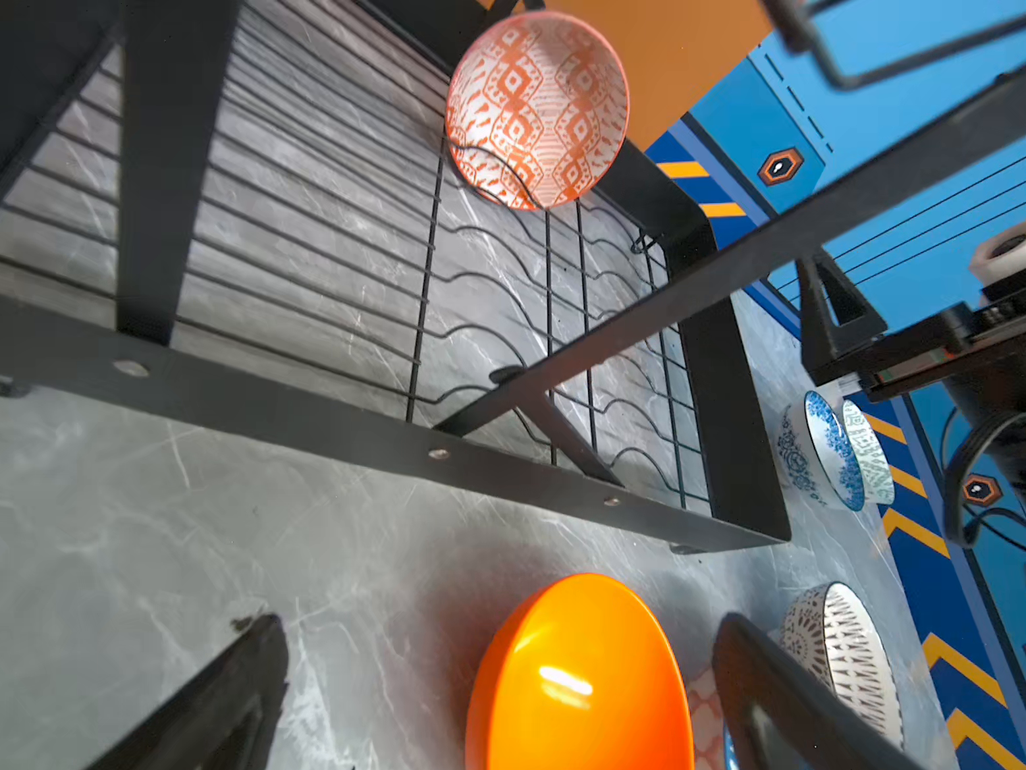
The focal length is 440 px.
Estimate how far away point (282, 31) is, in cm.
26.3
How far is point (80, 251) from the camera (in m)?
0.170
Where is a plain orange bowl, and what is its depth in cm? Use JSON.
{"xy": [579, 717], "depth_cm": 21.2}
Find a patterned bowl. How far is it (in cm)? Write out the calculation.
Pixel: (539, 91)
Opposite edges: (462, 60), (612, 160)
Apparent span = √((612 − 462)² + (160 − 60)²) = 180 px
True span ≈ 11.2 cm
Depth = focal length × true span / apparent span = 440 × 11.2 / 180 = 27.4 cm
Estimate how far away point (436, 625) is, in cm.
20.5
